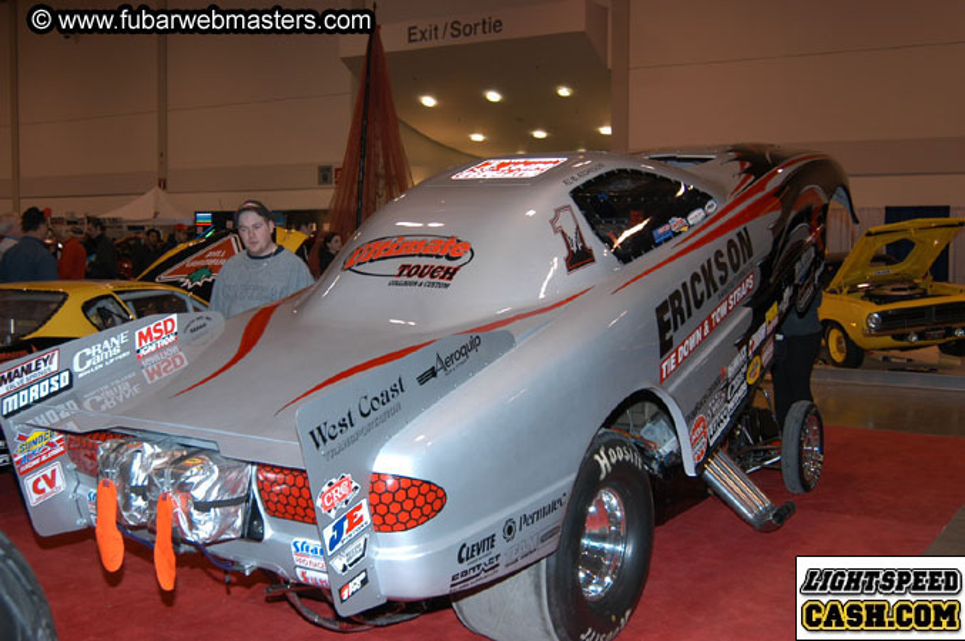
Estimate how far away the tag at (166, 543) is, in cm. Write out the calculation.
Opposite edges: (163, 494), (167, 592)
Actual size ≈ 31.0 cm
Size in pixels = √((167 − 163)² + (592 − 494)²) = 98 px
Focal length ≈ 1130 px
Distance = focal length × actual size ÷ size in pixels = 1130 × 31.0 ÷ 98 = 357.4 cm
